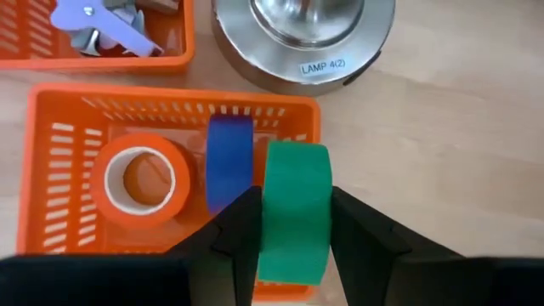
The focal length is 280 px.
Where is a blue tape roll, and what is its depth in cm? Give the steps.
Location: (229, 151)
Endpoints: (206, 164), (252, 164)
Span in the image = 252 - 206 = 46 px
True span: about 2.5 cm
Distance = focal length * true span / span in the image = 280 * 2.5 / 46 = 15.2 cm
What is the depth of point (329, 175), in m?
0.097
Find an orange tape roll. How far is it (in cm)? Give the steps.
Location: (137, 215)
Endpoints: (91, 180), (190, 180)
Span in the image = 190 - 91 = 99 px
True span: about 6.0 cm
Distance = focal length * true span / span in the image = 280 * 6.0 / 99 = 17.0 cm
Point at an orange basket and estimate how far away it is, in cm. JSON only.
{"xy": [36, 49], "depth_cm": 17.7}
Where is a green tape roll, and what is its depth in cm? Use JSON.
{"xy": [293, 257], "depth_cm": 9.1}
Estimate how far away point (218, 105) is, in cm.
15.8
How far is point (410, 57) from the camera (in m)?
0.229
